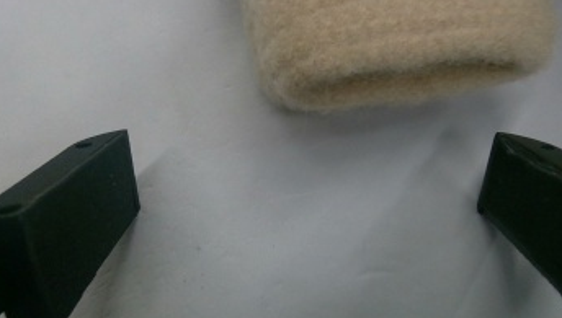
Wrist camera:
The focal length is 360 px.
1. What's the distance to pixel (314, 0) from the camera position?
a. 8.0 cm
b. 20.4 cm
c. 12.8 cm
a
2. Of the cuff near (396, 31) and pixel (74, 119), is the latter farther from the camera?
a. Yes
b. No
a
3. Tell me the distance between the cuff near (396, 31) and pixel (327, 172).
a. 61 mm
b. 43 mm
b
